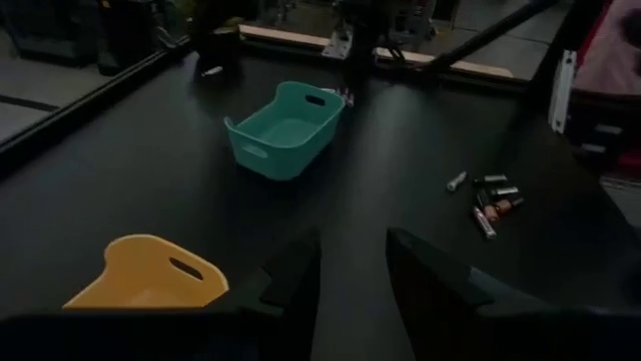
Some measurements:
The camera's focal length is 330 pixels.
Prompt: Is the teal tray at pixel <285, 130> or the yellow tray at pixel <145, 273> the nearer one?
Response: The yellow tray.

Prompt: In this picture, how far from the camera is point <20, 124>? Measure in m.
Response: ~1.757 metres.

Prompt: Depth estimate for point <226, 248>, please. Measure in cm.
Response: ~31.6 centimetres.

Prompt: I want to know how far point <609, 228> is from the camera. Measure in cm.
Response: ~38.8 centimetres.

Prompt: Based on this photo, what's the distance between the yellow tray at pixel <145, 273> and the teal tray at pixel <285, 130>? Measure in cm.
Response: ~27.2 centimetres.

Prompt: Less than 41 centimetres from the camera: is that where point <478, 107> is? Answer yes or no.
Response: No.

